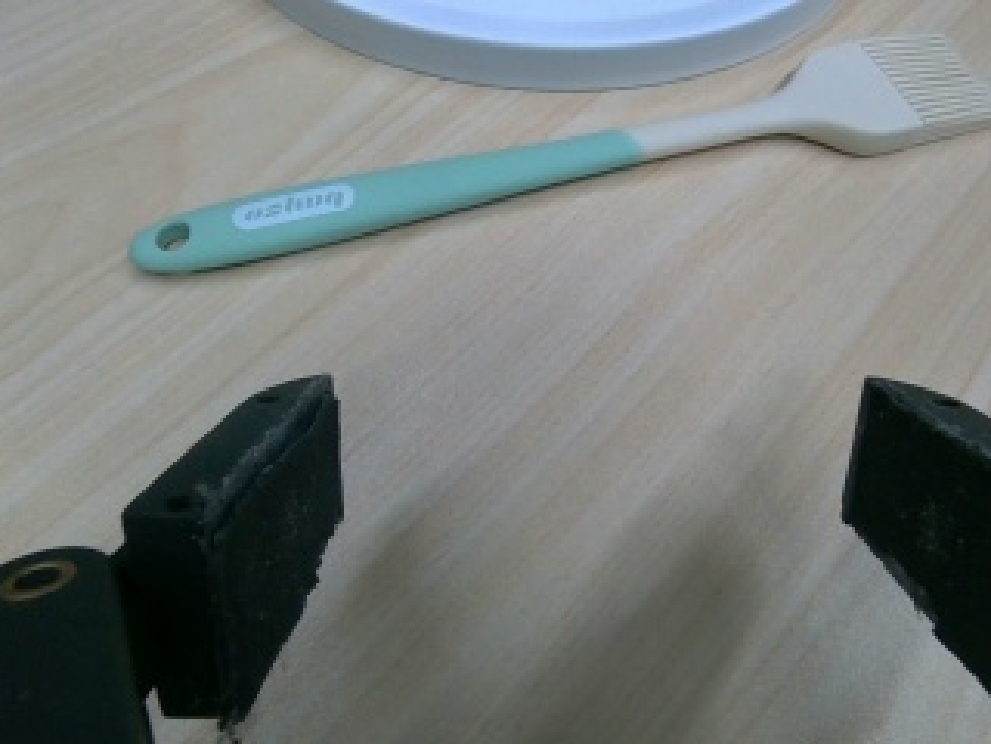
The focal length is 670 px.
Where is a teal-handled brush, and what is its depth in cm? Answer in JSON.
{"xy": [881, 97], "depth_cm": 15.8}
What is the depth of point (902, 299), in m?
0.143
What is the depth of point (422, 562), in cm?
11.4
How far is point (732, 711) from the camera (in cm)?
10.6
